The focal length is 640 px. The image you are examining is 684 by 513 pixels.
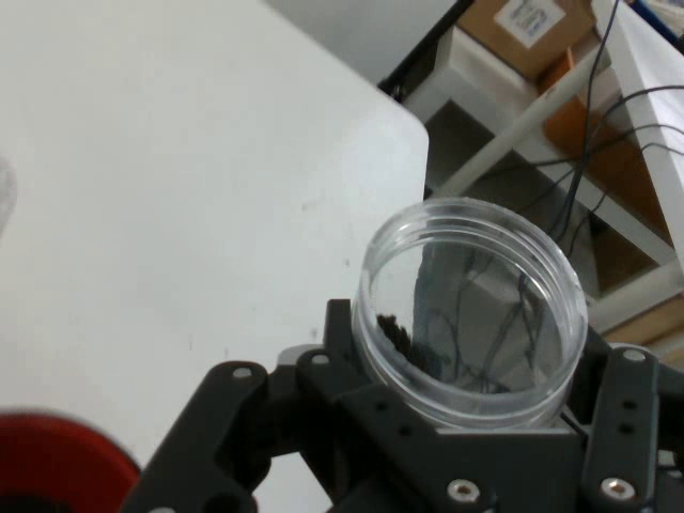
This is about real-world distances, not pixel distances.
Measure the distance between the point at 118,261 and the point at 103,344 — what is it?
71 millimetres

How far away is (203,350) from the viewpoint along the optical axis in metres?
0.507

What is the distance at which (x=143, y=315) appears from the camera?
49.1 cm

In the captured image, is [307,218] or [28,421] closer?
[28,421]

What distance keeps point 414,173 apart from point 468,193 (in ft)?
2.304

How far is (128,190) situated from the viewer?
53.8 cm

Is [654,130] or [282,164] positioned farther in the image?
[654,130]

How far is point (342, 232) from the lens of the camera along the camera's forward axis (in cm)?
67.1

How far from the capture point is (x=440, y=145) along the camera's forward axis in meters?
1.526

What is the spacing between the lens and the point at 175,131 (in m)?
0.601

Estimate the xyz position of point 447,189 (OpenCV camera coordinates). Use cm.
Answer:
(21.7, -14.0, 135.8)

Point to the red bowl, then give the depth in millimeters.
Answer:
(52,470), 373 millimeters

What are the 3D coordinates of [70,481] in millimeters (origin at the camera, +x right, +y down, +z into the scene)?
(-159, 131, 378)

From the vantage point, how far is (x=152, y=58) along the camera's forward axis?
0.629 meters

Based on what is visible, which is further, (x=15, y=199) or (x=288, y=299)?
(x=288, y=299)

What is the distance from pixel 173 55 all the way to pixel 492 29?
87.9cm

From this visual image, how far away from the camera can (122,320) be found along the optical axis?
0.479 metres

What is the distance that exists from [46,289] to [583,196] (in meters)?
1.167
